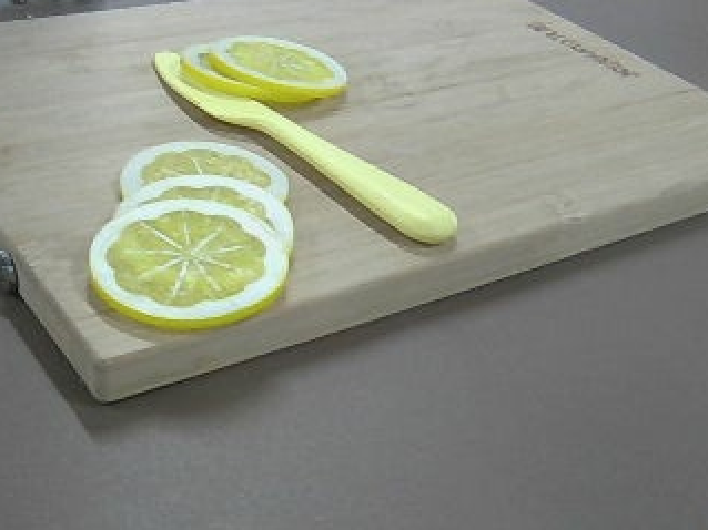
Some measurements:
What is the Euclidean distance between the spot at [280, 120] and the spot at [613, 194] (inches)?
Just about 5.0 in.
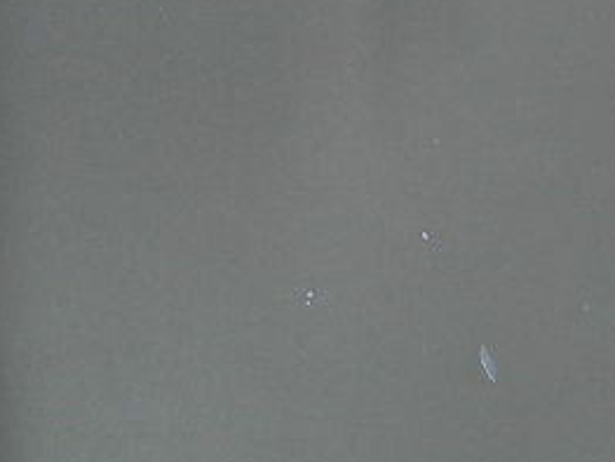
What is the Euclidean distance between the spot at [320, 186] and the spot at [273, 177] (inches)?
Just about 0.7 in.
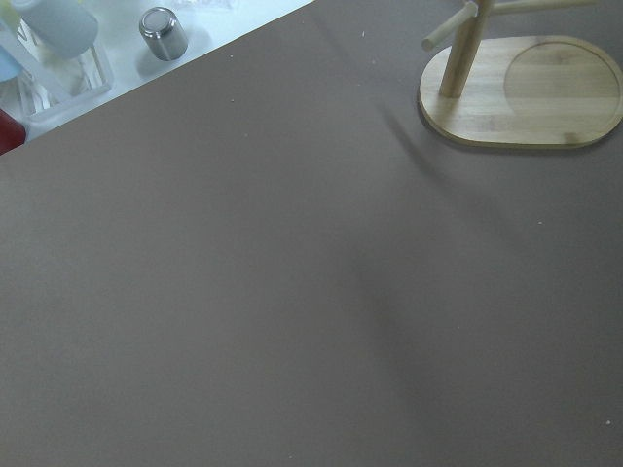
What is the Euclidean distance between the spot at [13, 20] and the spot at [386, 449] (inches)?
Just about 27.4 in.
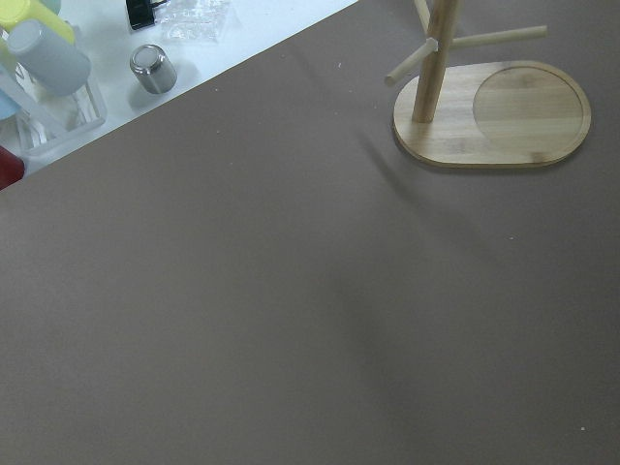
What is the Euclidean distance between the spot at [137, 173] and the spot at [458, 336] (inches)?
Just about 16.3 in.
